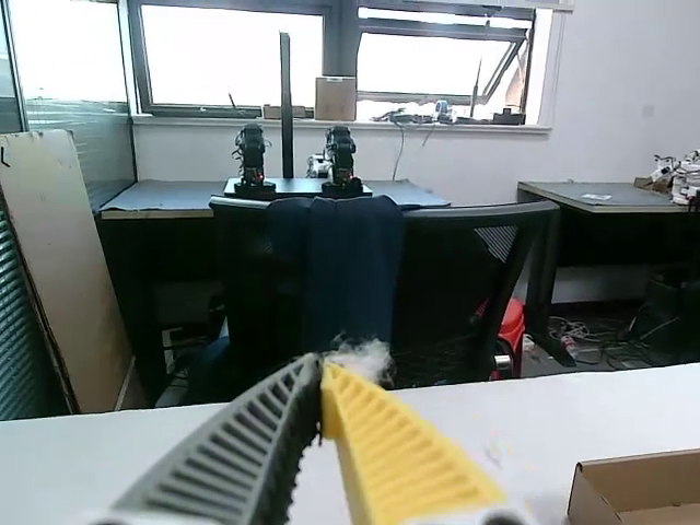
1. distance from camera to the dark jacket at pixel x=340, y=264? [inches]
The dark jacket at pixel x=340, y=264 sits about 21.0 inches away.
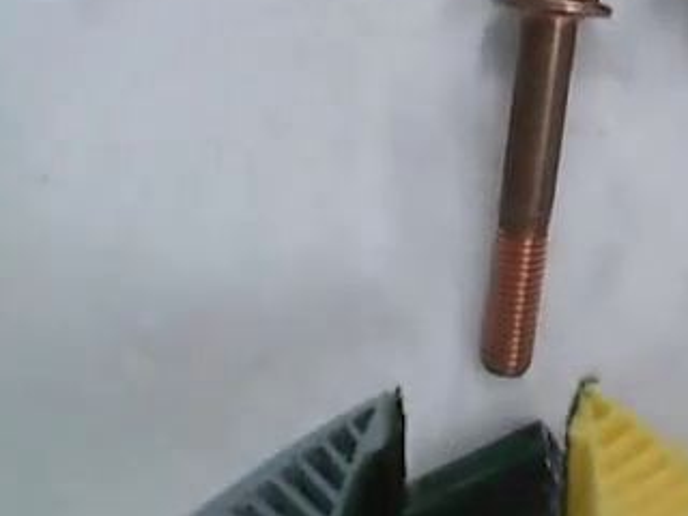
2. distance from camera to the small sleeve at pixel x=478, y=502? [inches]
The small sleeve at pixel x=478, y=502 sits about 6.7 inches away.
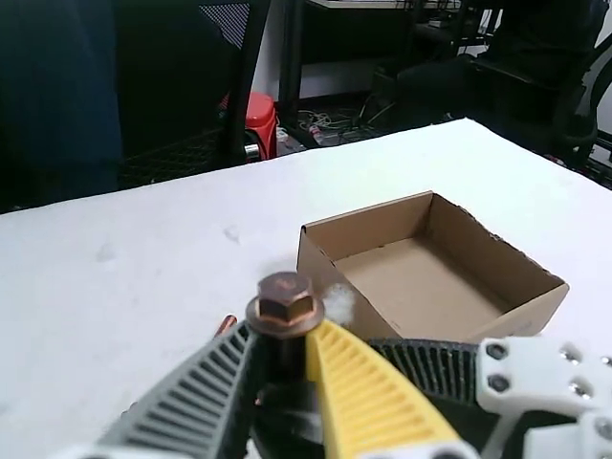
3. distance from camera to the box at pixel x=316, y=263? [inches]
The box at pixel x=316, y=263 sits about 13.0 inches away.
